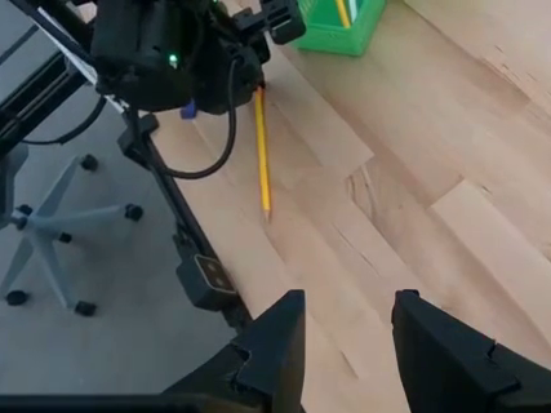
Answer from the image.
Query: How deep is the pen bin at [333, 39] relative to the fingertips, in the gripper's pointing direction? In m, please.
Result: 0.389 metres.
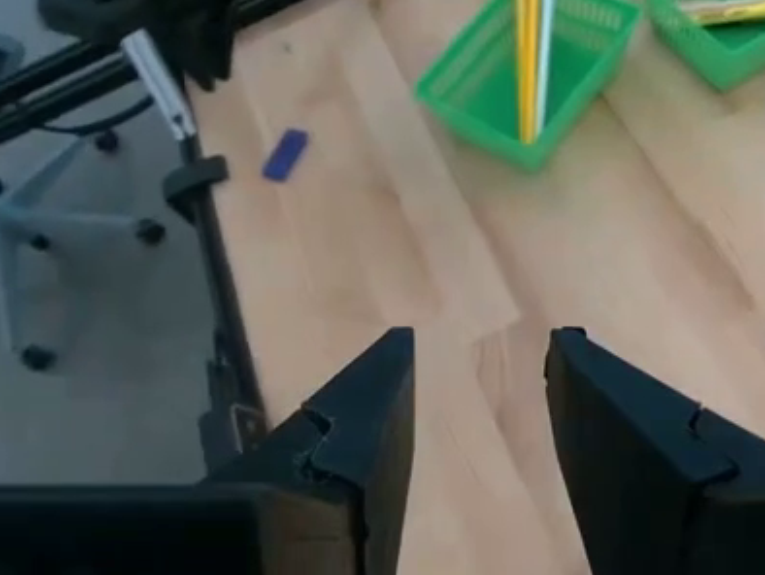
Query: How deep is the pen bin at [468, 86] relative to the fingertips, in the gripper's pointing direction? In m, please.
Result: 0.438 metres.
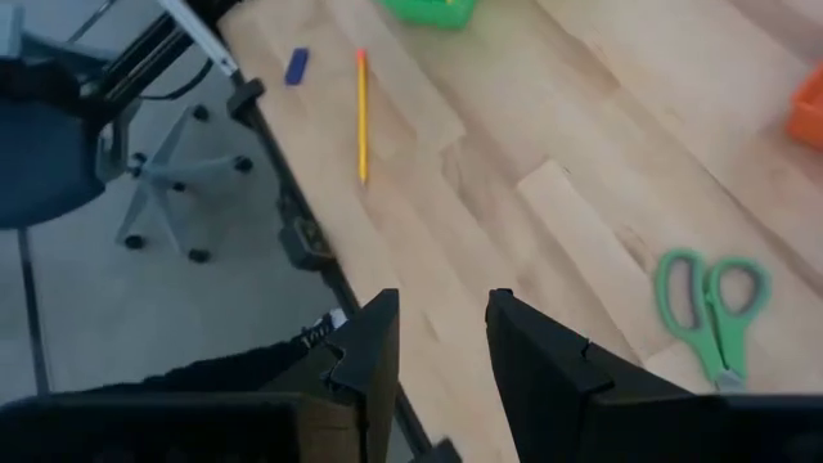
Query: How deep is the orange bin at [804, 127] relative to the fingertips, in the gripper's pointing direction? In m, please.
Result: 0.223 metres.
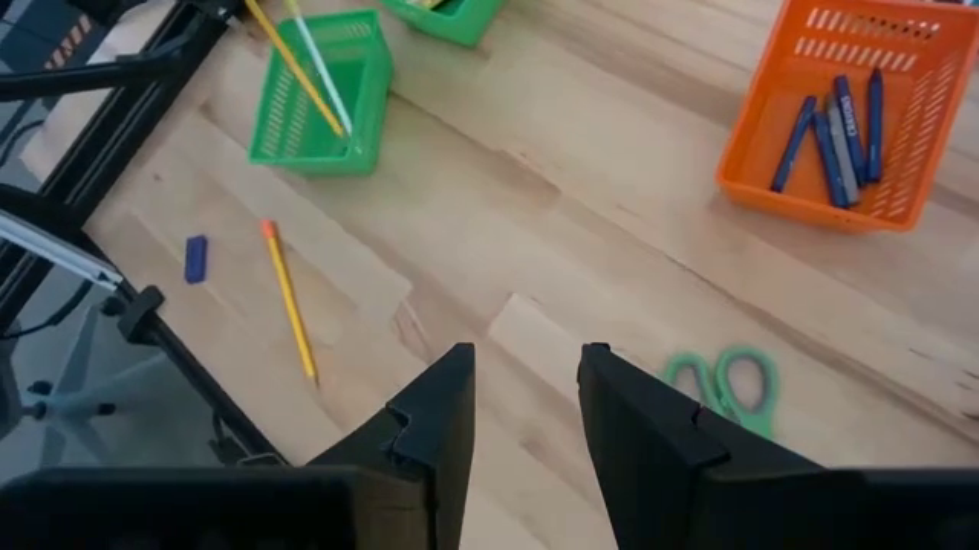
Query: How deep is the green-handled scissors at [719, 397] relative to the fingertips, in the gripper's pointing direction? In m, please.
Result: 0.198 metres.
